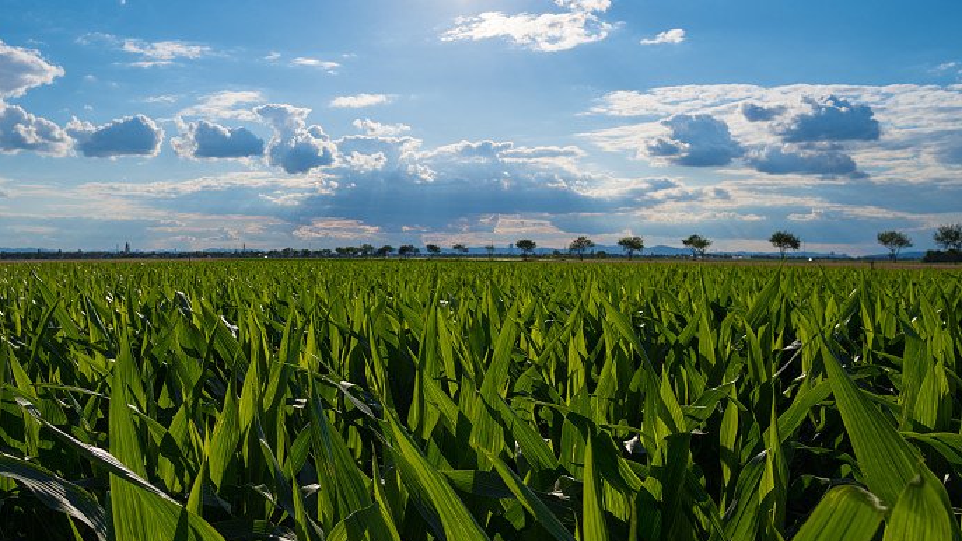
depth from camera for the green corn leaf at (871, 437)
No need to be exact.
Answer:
998 mm
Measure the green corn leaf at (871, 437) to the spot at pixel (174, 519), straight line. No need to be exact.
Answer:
959 mm
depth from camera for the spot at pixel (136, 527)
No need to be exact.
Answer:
1003 mm
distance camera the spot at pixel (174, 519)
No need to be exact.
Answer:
976 mm
